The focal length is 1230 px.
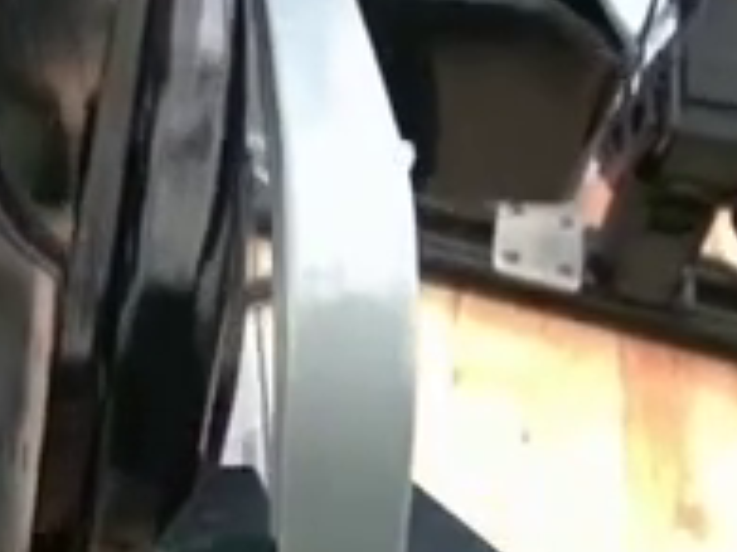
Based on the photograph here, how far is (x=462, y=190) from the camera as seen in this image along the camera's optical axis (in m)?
0.29

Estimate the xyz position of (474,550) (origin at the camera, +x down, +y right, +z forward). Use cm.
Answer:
(1.9, 0.7, 8.6)

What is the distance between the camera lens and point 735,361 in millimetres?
724

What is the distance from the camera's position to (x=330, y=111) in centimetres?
8.8

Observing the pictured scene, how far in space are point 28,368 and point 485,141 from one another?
6.90 inches

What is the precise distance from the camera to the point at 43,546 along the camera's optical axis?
0.14m

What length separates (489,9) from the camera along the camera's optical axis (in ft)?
0.91

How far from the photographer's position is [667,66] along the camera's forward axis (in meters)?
0.65

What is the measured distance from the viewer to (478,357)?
67.1 cm

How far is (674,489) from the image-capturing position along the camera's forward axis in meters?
0.62

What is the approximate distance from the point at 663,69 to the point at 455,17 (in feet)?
1.30

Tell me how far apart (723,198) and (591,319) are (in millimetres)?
98

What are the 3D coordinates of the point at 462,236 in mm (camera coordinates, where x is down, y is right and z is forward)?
(-23, 53, 740)

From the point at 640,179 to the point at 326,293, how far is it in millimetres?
621

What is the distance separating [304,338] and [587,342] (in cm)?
64.2

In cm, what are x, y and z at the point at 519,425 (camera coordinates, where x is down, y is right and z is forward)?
(7.6, 7.4, 62.9)

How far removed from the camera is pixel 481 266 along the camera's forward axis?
0.72 meters
